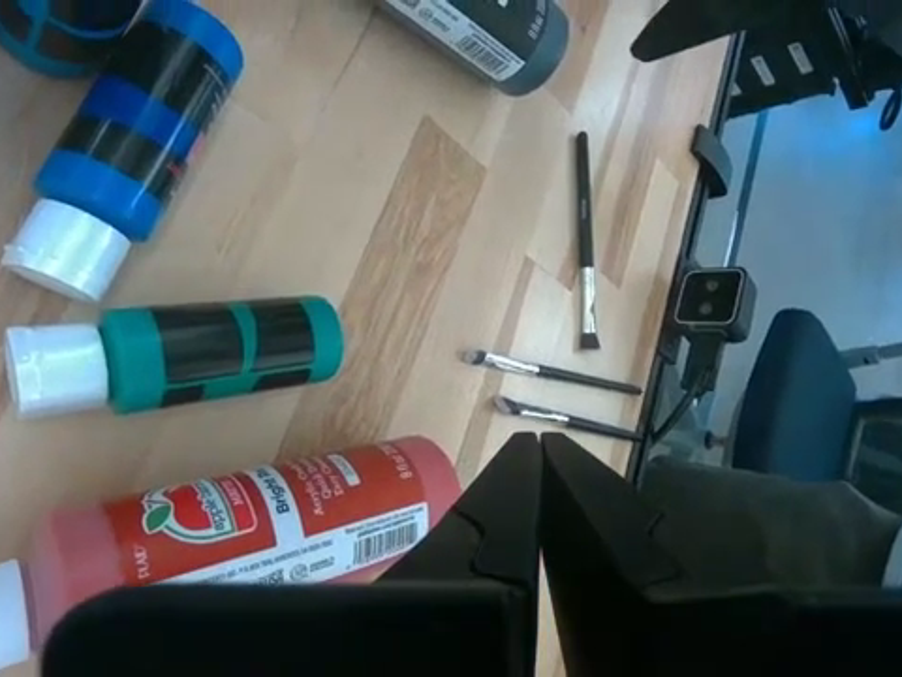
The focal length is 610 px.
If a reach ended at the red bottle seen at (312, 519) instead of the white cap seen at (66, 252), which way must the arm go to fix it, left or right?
left
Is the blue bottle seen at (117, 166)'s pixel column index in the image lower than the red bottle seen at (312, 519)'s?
yes
